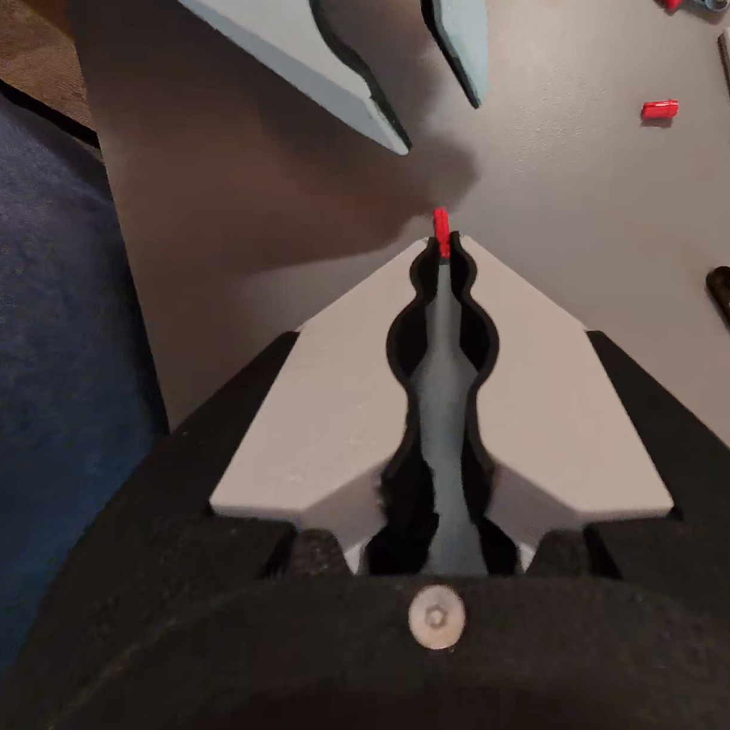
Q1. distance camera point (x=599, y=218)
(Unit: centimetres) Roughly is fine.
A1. It's 14 centimetres away.

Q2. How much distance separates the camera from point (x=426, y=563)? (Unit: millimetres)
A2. About 154 millimetres from the camera.

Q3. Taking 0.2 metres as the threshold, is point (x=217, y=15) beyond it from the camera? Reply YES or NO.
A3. NO

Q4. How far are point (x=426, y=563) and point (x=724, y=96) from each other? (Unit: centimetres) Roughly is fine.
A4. About 17 centimetres apart.

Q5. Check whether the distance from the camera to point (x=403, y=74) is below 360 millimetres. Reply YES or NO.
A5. YES

